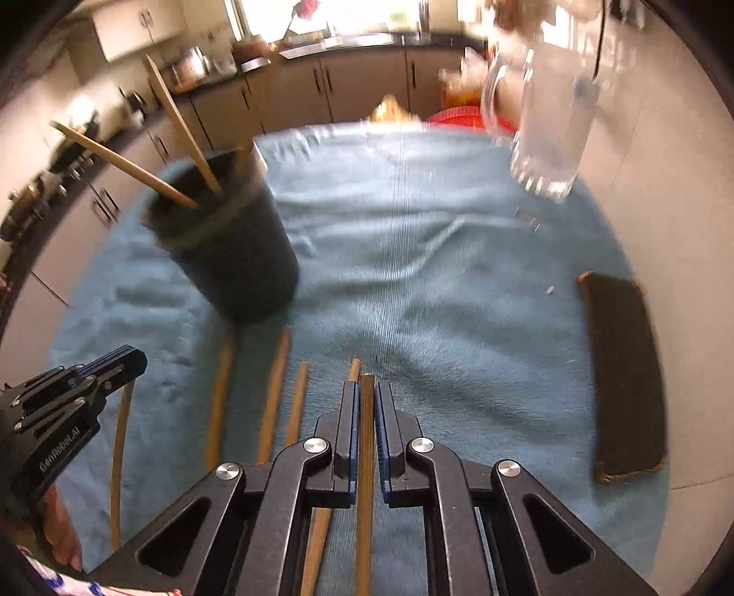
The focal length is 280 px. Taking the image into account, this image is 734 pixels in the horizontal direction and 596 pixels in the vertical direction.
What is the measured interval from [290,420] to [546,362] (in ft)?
0.55

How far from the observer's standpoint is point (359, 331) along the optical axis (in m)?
0.18

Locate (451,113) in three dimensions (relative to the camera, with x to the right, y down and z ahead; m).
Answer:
(0.247, -0.565, 0.606)

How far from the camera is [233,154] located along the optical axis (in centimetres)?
14.5

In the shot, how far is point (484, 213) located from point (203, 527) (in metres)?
0.27

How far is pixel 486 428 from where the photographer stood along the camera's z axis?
141 millimetres

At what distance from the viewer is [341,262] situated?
21.2 centimetres

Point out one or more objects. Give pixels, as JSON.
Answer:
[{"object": "dark woven mat", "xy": [629, 372]}, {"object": "clear glass mug", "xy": [546, 129]}]

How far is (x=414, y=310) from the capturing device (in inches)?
7.24

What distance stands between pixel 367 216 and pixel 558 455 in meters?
0.23

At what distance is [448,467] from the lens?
0.07m

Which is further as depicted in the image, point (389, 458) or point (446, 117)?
point (446, 117)

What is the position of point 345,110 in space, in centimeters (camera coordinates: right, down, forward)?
(-7.9, -95.8, 105.2)

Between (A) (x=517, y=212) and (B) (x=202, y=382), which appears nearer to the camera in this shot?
(B) (x=202, y=382)

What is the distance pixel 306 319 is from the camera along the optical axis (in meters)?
0.19

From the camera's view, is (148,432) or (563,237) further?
(563,237)

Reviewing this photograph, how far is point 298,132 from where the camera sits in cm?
35.5

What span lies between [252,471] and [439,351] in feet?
0.42
